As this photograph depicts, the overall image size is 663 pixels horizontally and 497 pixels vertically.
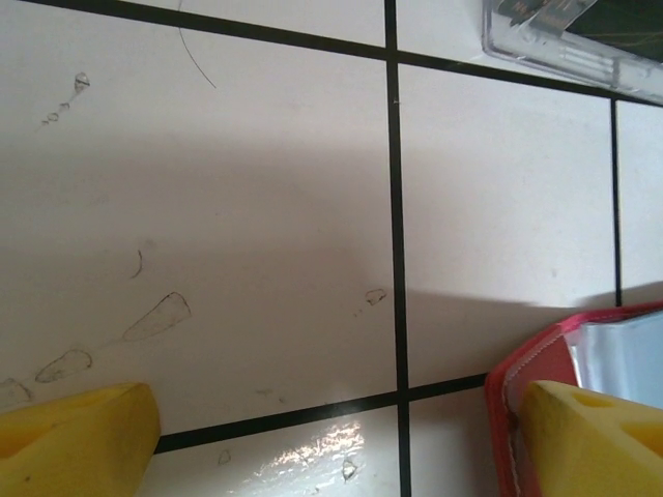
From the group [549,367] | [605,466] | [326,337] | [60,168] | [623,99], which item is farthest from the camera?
[623,99]

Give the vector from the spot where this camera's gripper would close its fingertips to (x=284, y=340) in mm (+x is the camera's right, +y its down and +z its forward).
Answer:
(-13, -11, 13)

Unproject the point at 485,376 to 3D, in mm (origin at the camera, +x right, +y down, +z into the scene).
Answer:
(51, 41, 133)

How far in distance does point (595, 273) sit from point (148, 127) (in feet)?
0.519

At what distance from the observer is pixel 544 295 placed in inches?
5.62

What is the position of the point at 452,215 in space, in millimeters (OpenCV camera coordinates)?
(38, -11, 128)

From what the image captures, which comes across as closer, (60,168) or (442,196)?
(60,168)

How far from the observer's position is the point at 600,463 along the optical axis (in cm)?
6.7

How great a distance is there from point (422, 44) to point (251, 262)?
8.4cm

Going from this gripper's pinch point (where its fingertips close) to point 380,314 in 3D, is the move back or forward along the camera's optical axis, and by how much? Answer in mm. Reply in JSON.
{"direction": "forward", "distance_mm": 24}

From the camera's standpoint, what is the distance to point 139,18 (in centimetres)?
9.3

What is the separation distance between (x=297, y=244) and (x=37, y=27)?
2.90 inches

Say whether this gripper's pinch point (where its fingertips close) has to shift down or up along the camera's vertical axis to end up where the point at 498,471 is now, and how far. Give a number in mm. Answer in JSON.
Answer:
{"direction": "down", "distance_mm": 35}

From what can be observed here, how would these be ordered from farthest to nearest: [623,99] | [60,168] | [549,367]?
[623,99], [549,367], [60,168]

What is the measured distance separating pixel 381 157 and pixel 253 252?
0.046 metres

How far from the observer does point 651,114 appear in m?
0.167

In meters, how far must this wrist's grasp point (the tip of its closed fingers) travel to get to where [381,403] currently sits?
0.029

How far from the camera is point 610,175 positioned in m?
0.157

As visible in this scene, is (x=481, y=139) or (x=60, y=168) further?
(x=481, y=139)

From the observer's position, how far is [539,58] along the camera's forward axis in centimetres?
14.2

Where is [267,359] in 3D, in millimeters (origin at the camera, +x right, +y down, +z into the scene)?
(-16, 28, 105)

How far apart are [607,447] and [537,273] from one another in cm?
8.4

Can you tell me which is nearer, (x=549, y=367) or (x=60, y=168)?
(x=60, y=168)

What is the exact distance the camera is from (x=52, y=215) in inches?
3.42

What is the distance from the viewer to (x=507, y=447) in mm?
124

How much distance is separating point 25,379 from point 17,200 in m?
0.037

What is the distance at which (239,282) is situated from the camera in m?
0.102
